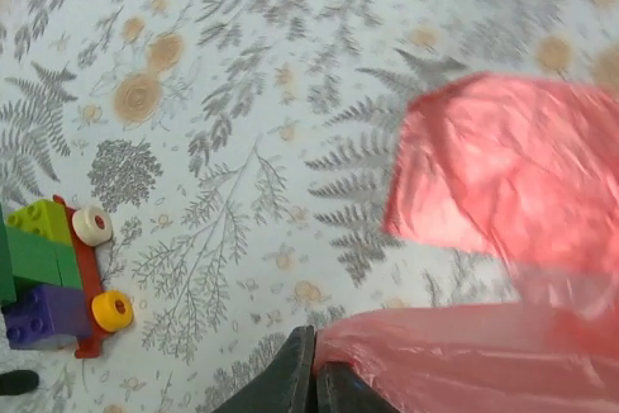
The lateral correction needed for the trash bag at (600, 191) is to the right.
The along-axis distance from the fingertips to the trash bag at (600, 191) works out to 5.6 in.
